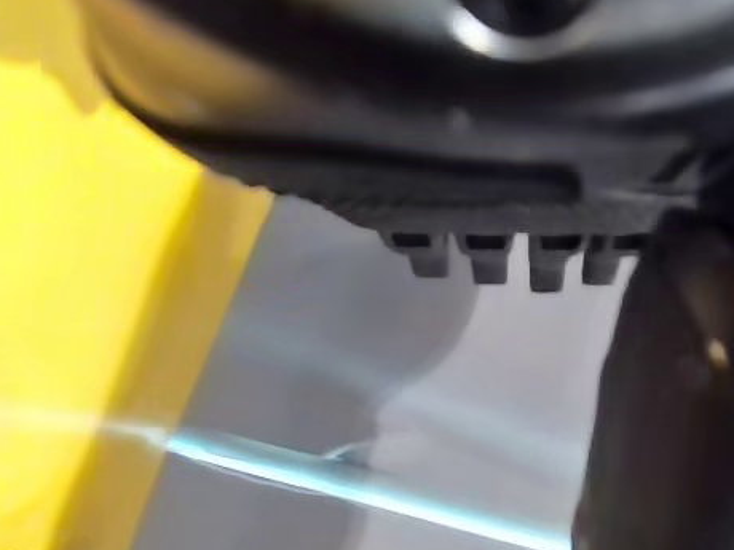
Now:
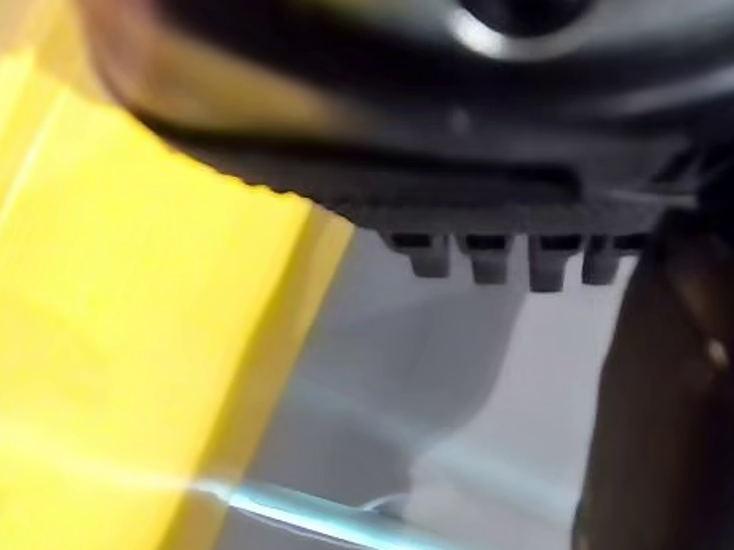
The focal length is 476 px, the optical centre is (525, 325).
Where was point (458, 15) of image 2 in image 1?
moved
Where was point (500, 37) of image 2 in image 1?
moved
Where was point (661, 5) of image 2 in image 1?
moved
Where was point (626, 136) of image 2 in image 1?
on the gripper
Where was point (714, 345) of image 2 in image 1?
on the gripper
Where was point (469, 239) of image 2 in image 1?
on the gripper
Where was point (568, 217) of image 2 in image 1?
on the gripper
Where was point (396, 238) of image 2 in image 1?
on the gripper
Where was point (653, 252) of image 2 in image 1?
on the gripper
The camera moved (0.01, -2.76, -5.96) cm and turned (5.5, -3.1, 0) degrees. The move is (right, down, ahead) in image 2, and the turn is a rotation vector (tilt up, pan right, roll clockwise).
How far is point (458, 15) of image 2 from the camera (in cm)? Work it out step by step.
Same point in image 1: it moved, so can't triangulate
Depth ≈ 4.5 cm
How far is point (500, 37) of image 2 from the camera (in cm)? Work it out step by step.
Same point in image 1: it moved, so can't triangulate
Depth ≈ 4.5 cm
